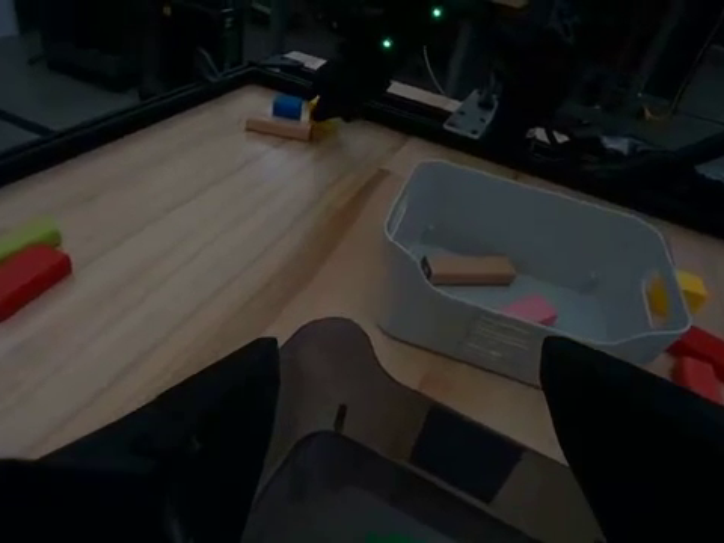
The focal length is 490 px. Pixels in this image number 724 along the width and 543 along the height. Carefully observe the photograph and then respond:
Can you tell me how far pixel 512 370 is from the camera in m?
0.327

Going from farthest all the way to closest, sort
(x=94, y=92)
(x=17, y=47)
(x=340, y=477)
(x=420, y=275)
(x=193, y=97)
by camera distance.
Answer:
(x=17, y=47) > (x=94, y=92) > (x=193, y=97) > (x=420, y=275) > (x=340, y=477)

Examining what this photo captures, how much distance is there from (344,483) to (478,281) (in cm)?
20.4

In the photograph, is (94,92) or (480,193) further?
(94,92)

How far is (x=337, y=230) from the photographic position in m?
0.447

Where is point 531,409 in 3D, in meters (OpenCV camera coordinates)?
(0.112, 0.091, 0.320)

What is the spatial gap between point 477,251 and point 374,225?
9.8cm

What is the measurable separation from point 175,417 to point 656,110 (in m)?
3.976

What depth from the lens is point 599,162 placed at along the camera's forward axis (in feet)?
2.007

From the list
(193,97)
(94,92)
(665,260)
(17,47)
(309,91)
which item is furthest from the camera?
(17,47)

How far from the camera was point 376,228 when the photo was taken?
45.7 centimetres

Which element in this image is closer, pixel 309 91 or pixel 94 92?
pixel 309 91

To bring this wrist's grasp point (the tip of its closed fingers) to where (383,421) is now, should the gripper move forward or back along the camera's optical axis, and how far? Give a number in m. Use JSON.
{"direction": "forward", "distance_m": 0.155}

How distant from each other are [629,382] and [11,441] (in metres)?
0.291

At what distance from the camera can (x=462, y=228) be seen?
41.9 cm

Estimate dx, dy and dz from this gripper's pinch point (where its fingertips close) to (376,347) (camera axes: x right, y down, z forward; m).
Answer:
(-0.002, 0.033, 0.232)

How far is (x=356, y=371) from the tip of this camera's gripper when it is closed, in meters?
0.149

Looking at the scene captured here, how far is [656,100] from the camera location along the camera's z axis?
3.328 metres

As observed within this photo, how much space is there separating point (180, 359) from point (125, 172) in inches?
9.54

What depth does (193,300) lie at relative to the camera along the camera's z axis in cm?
34.8

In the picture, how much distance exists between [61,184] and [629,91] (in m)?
3.197

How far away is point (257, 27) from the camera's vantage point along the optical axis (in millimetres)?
3372

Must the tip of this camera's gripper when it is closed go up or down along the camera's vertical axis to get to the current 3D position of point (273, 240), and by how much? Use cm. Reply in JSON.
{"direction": "up", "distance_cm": 4.6}

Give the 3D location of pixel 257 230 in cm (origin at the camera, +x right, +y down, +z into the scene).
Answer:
(-9.1, -3.6, 42.7)

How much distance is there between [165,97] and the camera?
1.890 ft

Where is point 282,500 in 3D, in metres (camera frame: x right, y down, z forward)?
(-0.041, 0.117, 0.249)

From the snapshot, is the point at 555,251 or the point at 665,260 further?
the point at 555,251
